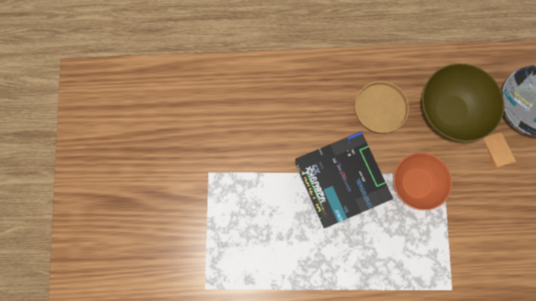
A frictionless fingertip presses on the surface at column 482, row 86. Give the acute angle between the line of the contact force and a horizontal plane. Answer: 29 degrees
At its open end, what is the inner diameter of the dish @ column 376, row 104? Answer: 0.123 m
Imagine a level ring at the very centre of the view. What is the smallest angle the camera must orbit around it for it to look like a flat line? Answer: 79 degrees
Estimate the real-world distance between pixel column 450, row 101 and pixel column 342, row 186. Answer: 0.350 m
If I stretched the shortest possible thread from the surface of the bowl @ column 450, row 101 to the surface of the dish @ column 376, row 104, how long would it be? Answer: 0.032 m
